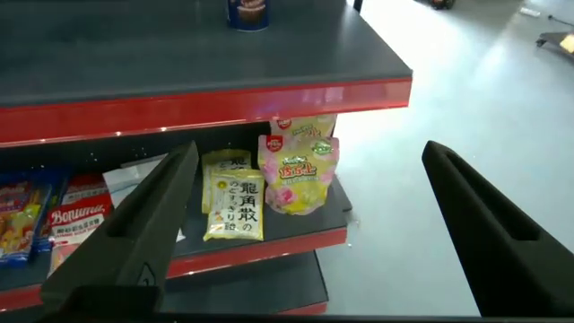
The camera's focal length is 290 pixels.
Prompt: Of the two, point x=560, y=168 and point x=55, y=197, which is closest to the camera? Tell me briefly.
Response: Closer: point x=55, y=197

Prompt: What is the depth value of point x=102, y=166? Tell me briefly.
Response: It's 30.6 in away.

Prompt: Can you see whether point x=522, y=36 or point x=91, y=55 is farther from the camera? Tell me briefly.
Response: It's point x=522, y=36.

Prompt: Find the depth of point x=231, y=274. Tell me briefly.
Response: Estimated at 40.0 in.

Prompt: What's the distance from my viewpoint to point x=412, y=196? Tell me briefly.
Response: It's roughly 58.3 in from the lens.

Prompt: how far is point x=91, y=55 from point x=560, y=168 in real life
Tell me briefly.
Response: About 89.8 in, straight-line.

